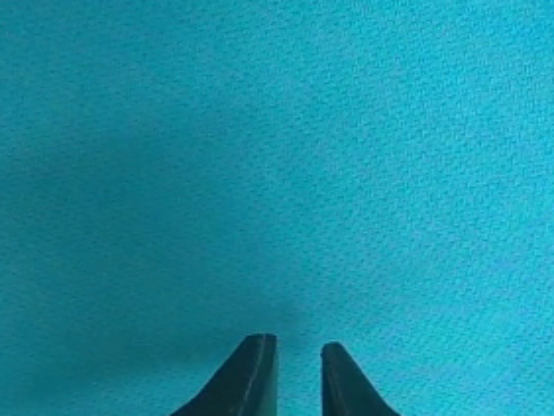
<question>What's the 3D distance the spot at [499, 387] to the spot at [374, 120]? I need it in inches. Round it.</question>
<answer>3 in</answer>
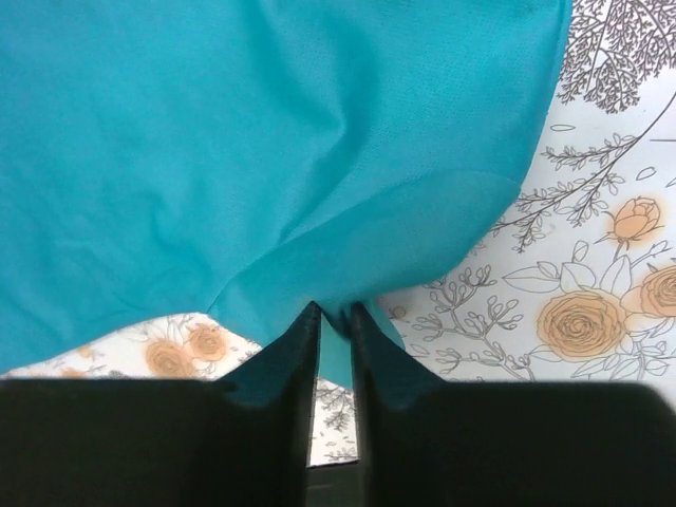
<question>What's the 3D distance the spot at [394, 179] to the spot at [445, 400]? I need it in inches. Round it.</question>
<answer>7 in</answer>
